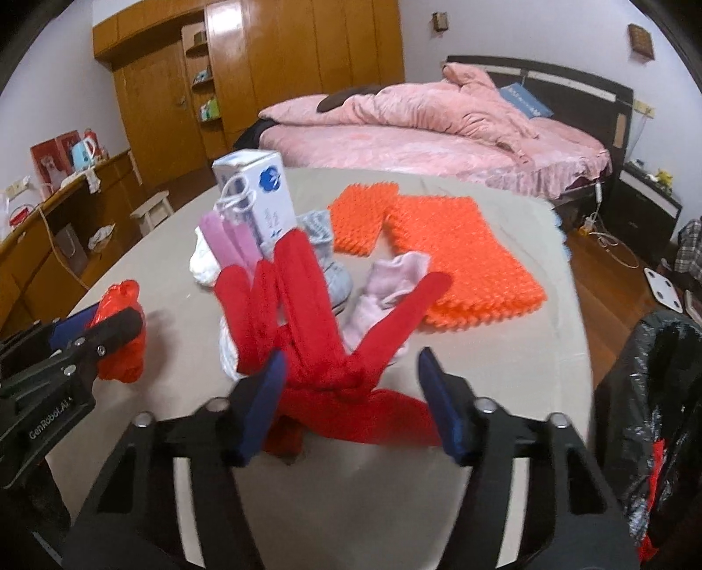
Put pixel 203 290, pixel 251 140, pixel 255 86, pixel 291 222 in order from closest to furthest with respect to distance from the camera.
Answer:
pixel 291 222 → pixel 203 290 → pixel 251 140 → pixel 255 86

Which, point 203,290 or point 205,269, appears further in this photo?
point 203,290

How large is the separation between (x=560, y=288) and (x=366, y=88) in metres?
1.317

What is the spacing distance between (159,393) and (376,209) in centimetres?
25.7

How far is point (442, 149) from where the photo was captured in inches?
26.82

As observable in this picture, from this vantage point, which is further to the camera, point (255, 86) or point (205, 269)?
point (255, 86)

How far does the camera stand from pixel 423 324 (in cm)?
17.6

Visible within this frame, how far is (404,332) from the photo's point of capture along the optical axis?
0.424 ft

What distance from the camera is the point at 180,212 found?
1.279ft

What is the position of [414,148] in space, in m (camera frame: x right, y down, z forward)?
(0.177, -0.395, 0.680)

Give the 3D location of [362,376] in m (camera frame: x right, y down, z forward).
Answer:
(0.005, 0.042, 0.122)

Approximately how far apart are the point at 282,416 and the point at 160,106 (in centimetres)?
377.7

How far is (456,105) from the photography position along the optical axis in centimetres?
75.6

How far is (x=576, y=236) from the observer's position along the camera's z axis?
106.2 cm

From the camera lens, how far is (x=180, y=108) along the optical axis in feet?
7.297

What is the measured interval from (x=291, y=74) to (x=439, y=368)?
323.6cm

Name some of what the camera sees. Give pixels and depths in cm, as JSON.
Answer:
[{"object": "red cloth", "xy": [334, 351], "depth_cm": 12.3}]

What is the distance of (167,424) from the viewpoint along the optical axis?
64 mm
